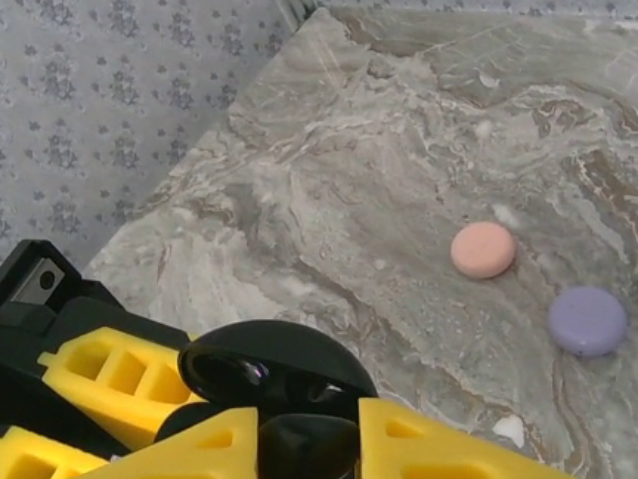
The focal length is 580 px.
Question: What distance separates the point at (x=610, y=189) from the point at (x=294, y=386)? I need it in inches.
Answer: 16.6in.

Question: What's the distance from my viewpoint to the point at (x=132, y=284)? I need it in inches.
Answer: 25.6in.

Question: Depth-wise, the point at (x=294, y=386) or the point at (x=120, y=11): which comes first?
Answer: The point at (x=294, y=386).

